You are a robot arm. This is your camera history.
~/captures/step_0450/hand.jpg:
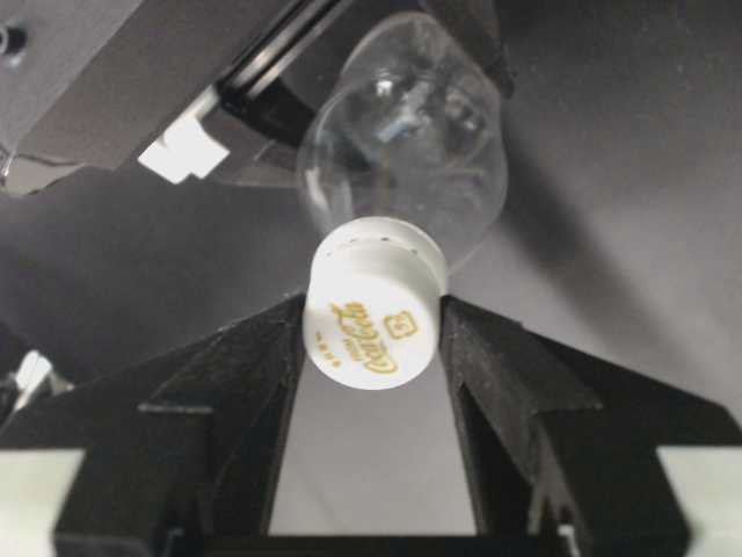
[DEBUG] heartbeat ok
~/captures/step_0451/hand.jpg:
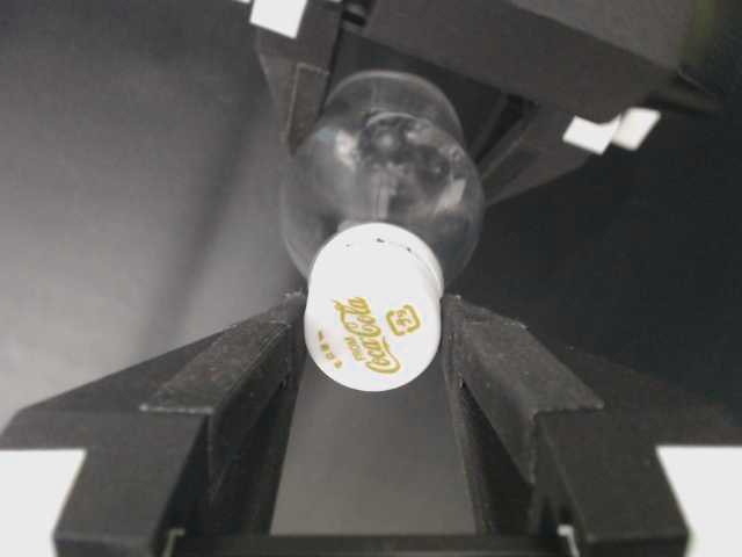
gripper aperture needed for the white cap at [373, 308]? 27 mm
